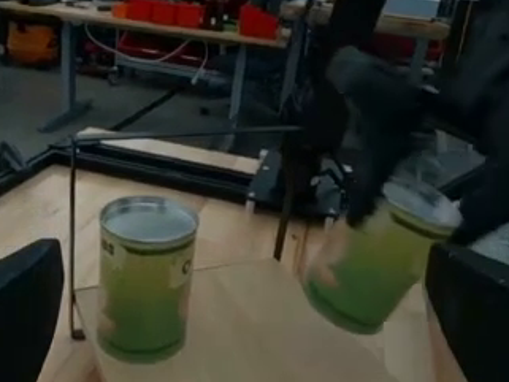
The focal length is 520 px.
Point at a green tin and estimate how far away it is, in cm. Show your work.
Location: (145, 276)
Edge pixels: (145, 354), (149, 196)
Apparent span = √((149 - 145)² + (354 - 196)²) = 158 px
True span ≈ 11.1 cm
Distance = focal length × true span / apparent span = 520 × 11.1 / 158 = 36.5 cm
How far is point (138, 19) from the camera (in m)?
3.341
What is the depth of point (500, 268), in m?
0.093
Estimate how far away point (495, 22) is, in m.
0.285
